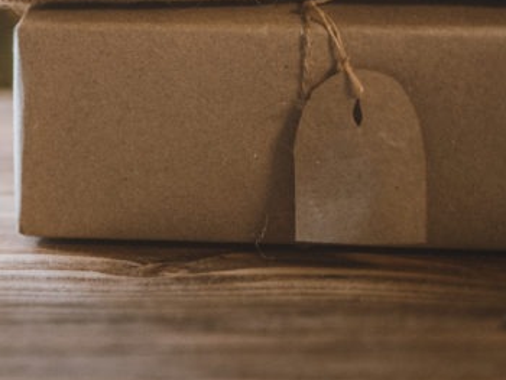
> How about the gift tag at pixel (359, 165), does it exceed 70 millimetres across?
No.
